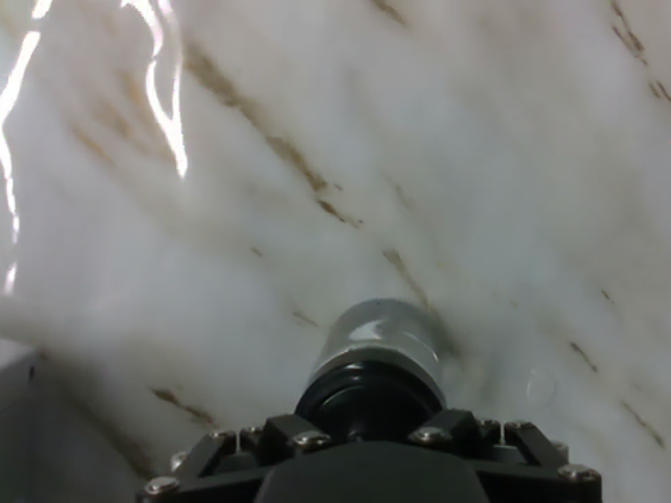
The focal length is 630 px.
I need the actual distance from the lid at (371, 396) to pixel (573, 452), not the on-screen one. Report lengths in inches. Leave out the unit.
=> 6.8
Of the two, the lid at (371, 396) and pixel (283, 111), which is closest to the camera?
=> lid at (371, 396)
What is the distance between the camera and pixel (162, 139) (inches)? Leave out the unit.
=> 13.8
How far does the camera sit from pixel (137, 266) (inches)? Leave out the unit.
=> 14.3
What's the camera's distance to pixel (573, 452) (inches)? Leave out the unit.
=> 13.9
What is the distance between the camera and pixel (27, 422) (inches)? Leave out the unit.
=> 13.9
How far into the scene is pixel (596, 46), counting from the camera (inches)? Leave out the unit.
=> 12.5
